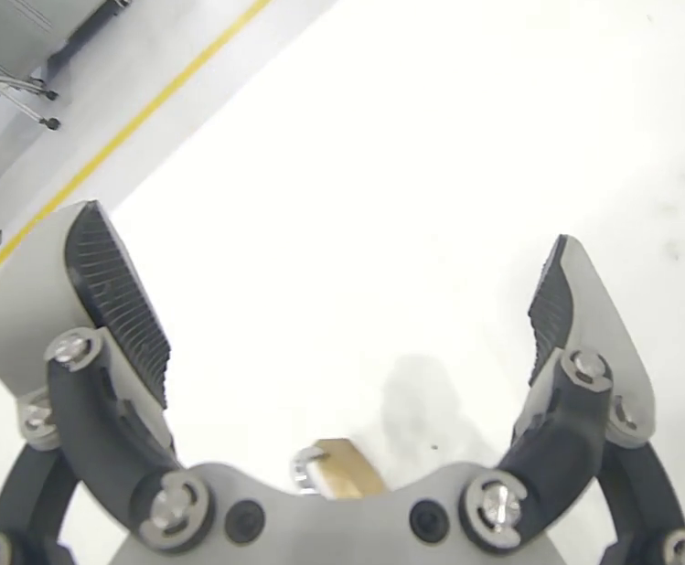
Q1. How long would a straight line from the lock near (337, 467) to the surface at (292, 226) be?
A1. About 0.160 m

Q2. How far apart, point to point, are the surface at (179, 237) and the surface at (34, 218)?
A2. About 2.199 m

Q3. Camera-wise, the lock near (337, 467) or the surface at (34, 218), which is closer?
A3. The lock near (337, 467)

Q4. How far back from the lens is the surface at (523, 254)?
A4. About 0.232 m

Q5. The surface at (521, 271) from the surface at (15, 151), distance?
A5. About 3.140 m

